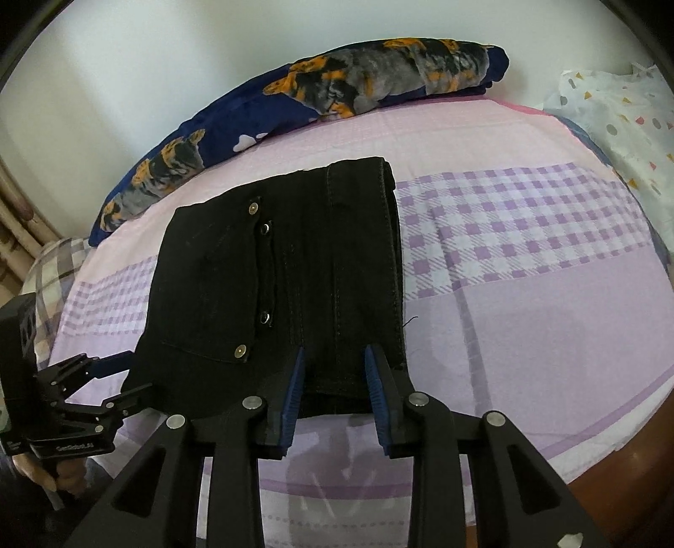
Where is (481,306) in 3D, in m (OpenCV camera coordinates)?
(0.099, 0.015, 0.156)

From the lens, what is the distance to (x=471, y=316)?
155 mm

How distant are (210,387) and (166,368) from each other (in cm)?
5.8

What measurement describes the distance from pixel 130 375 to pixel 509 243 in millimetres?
362

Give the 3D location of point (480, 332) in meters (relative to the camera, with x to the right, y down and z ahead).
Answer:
(0.093, 0.030, 0.147)

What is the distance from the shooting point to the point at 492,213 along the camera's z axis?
19.6 cm

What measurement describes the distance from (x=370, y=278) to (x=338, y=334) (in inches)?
1.25

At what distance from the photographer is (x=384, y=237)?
0.132 m

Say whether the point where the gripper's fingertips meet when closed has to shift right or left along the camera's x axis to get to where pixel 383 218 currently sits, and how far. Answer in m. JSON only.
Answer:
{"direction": "right", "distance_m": 0.025}

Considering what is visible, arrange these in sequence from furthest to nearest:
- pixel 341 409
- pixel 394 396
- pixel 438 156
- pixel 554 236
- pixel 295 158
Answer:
pixel 295 158, pixel 438 156, pixel 554 236, pixel 341 409, pixel 394 396

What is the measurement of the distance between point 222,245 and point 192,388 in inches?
4.36

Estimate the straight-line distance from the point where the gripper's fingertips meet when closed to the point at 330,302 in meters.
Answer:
0.028

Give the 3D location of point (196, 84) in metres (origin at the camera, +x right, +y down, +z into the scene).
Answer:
(-0.320, -0.462, 0.396)

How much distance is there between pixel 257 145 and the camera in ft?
1.434

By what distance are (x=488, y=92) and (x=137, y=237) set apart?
0.777 m

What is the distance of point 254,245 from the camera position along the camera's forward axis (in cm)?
17.3

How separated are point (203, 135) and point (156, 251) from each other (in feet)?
0.777

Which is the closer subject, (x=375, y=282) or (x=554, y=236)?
(x=375, y=282)

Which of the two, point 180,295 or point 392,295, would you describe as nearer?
point 392,295

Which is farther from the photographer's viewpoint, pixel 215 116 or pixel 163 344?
pixel 215 116

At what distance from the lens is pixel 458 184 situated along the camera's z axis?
0.743 ft

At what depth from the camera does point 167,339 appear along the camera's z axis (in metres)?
0.177

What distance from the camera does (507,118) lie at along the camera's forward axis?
289mm

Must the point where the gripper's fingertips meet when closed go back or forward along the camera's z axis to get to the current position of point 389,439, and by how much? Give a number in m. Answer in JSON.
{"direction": "back", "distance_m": 0.066}

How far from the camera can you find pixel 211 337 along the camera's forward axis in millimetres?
159

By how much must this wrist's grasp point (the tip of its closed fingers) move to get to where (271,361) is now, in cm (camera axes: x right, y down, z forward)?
(-3.6, 0.5, 0.4)

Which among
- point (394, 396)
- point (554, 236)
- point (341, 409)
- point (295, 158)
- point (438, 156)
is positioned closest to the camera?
point (394, 396)
